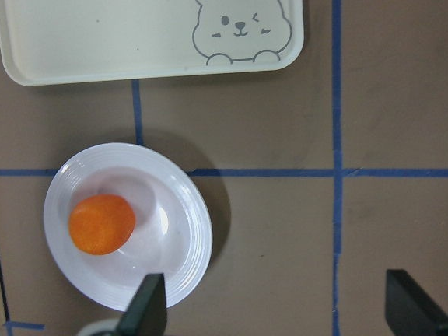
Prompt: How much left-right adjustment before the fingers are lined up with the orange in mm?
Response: Left by 181mm.

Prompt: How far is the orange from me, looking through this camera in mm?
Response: 421mm.

